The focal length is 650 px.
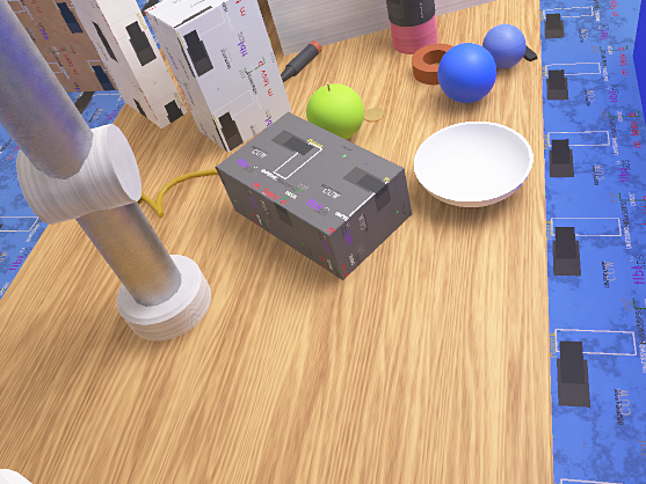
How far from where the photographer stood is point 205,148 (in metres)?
0.792

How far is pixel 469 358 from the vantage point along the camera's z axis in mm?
530

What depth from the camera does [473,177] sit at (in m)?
0.659

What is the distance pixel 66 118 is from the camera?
456mm

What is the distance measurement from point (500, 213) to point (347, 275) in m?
0.162

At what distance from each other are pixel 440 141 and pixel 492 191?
81 mm

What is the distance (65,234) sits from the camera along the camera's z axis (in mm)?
743

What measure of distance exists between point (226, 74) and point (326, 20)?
8.36 inches

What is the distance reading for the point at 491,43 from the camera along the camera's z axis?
74.3cm

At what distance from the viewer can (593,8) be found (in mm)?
2053

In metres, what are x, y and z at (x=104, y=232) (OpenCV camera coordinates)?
(-0.169, -0.008, 0.524)

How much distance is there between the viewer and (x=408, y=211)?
2.103 feet

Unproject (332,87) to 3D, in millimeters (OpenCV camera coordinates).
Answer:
(11, -171, 718)
